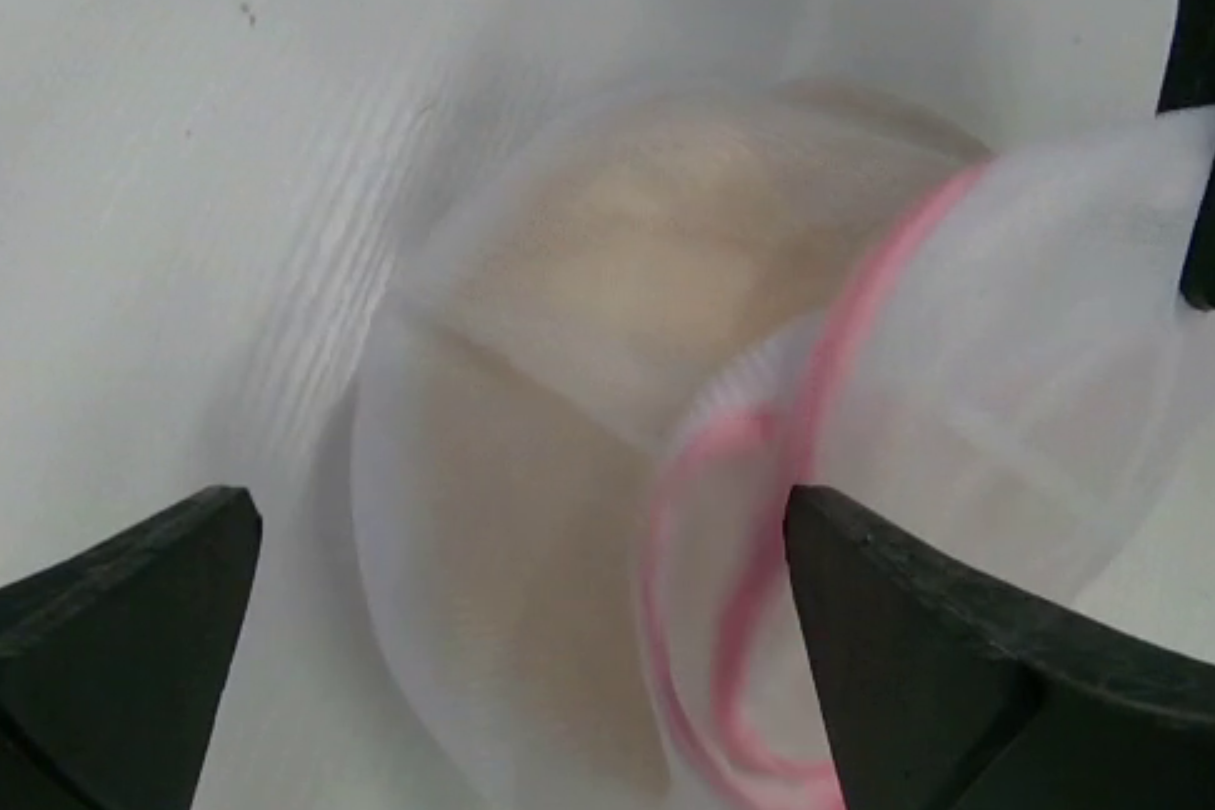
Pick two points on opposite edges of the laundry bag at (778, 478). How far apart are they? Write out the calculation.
Actual size ≈ 17.2 cm
Edges: (353, 478), (1166, 478)
Size in the image = 1166 - 353 = 813 px
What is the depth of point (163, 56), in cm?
23.6
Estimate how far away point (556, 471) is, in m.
0.234
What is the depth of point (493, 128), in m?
0.260
